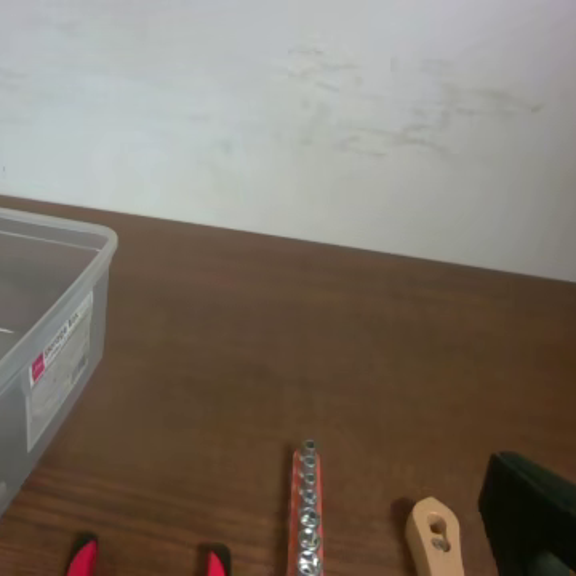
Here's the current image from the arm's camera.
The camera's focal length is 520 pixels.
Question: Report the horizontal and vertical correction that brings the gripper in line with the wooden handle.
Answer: 11.0 centimeters to the right and 16.7 centimeters down.

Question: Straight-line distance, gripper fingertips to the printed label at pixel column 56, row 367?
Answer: 20.7 centimeters.

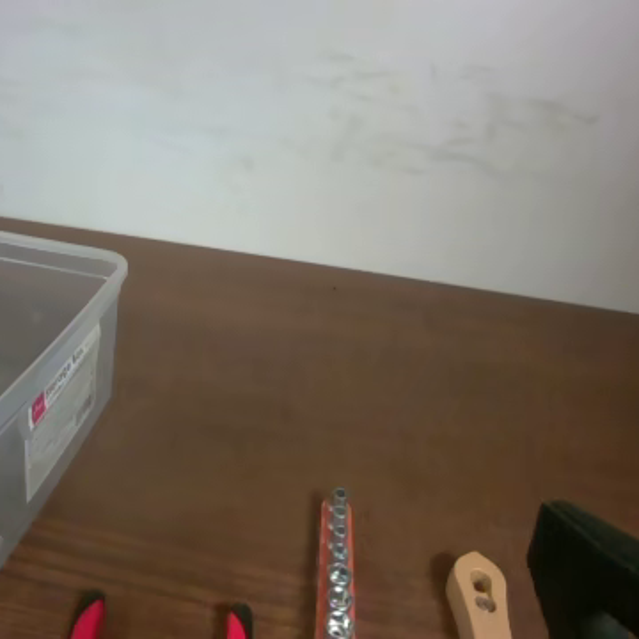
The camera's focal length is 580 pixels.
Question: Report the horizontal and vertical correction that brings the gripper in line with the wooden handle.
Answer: 11.0 centimeters to the right and 16.7 centimeters down.

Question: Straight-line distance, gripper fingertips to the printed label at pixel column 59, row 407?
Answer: 20.6 centimeters.

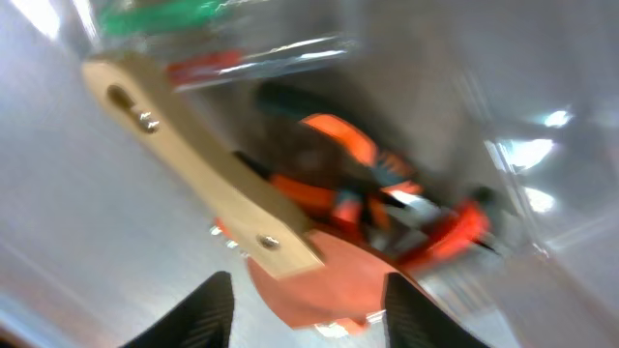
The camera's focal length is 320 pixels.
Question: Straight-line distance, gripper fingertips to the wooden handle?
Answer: 4.6 centimeters.

